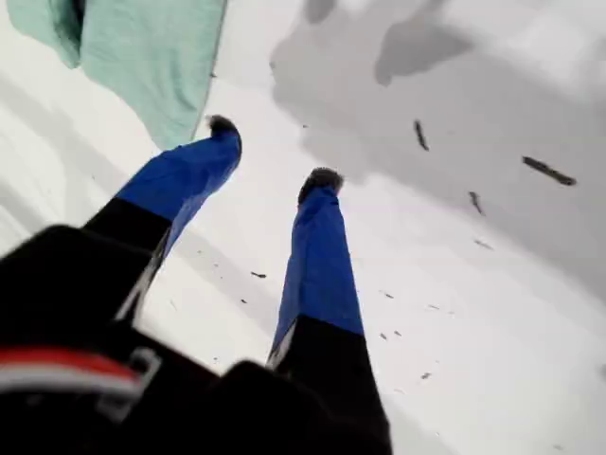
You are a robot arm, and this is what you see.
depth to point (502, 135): 6.7 in
